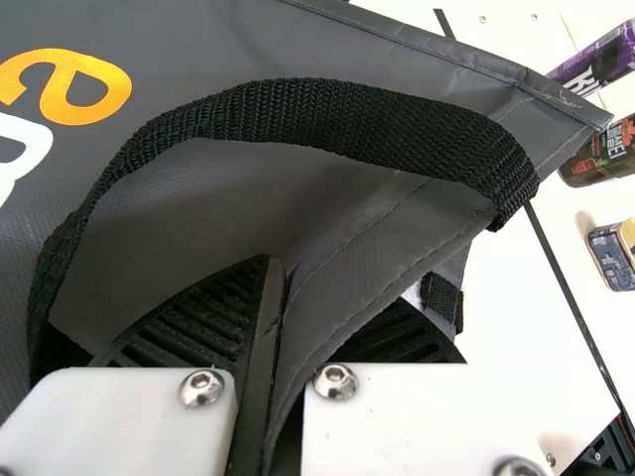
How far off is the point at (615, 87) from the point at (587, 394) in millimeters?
about 511 mm

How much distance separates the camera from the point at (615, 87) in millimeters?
about 652 mm

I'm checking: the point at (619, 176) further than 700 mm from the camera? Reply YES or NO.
NO

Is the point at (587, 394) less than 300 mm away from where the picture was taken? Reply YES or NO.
NO

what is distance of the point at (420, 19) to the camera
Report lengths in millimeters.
about 525 mm

